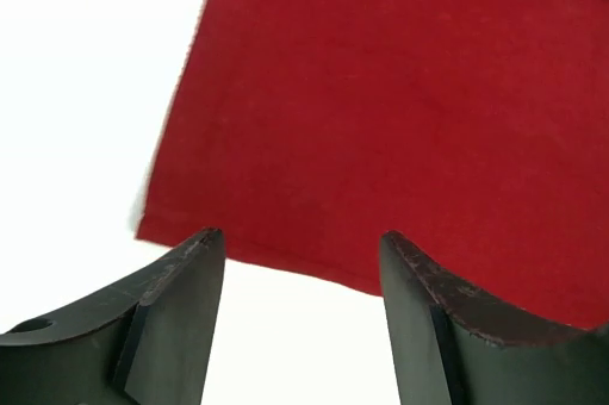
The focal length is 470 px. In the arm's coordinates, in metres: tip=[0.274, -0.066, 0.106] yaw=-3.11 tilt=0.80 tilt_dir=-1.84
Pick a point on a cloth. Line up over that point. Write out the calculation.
Cloth: pixel (458, 73)
Where the gripper would land: (253, 195)
Gap right in the picture ≈ 0.116 m
Gap up in the picture ≈ 0.064 m
Picture right, in the arm's axes = (cos(yaw), sin(yaw)) = (cos(-3.11), sin(-3.11)) = (-1.000, -0.032)
Picture up, in the arm's axes = (-sin(yaw), cos(yaw)) = (0.032, -1.000)
Move = gap right × picture right + gap up × picture up = 0.116 × (-1.000, -0.032) + 0.064 × (0.032, -1.000) = (-0.114, -0.068) m
Target = tip + move = (0.274, -0.066) + (-0.114, -0.068) = (0.160, -0.134) m
Distance to move = √((-0.114)² + (-0.068)²) = 0.133 m
Already lined up (within 0.02 m)? 0.133 ≥ 0.02, so no
